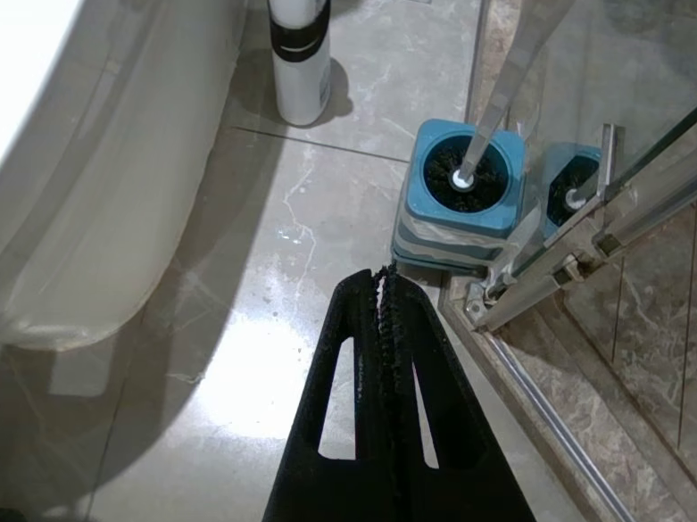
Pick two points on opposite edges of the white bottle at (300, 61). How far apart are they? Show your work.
Physical size ≈ 6.0 cm
Edges: (273, 61), (329, 61)
Size in pixels = 329 − 273 = 56 px
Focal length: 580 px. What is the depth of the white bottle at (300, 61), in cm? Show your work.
Depth = focal length × physical size / size in pixels = 580 × 6.0 / 56 = 62.1 cm
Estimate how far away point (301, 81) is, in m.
0.613
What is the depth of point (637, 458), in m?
0.574
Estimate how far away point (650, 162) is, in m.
0.303
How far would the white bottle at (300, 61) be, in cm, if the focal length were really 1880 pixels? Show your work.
Depth = focal length × physical size / size in pixels = 1880 × 6.0 / 56 = 201.4 cm
